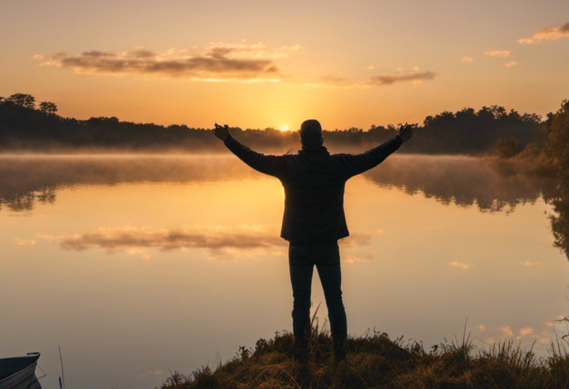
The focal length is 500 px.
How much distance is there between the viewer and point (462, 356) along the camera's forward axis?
25.4 ft

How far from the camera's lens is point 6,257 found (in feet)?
60.5

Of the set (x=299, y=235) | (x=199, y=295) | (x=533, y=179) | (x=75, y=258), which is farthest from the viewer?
(x=533, y=179)

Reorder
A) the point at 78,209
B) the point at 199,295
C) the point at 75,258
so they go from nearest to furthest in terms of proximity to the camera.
1. the point at 199,295
2. the point at 75,258
3. the point at 78,209

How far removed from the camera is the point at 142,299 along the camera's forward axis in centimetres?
1364

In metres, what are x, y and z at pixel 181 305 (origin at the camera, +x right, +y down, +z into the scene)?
(-2.72, 2.89, 13.15)

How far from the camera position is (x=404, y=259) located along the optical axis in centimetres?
1847

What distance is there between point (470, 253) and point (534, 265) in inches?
92.2

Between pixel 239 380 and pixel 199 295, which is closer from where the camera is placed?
pixel 239 380

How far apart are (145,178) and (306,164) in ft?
193

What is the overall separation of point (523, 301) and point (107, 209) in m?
25.0

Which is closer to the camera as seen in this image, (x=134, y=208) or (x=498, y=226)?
(x=498, y=226)

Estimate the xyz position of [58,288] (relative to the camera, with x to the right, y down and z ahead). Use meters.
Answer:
(-6.77, 2.83, 14.62)

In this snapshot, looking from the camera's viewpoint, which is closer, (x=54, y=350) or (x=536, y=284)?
(x=54, y=350)

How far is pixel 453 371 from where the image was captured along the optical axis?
23.3ft

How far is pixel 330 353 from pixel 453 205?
3018 cm

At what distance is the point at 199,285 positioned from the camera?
48.9 feet

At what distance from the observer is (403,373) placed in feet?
23.1

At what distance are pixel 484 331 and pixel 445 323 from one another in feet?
2.54

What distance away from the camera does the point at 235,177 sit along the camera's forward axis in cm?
6765

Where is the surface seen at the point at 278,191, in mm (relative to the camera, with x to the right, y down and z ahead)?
(-734, -348, 48595)

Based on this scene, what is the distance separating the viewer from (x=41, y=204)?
110ft

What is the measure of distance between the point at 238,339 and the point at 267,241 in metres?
10.9
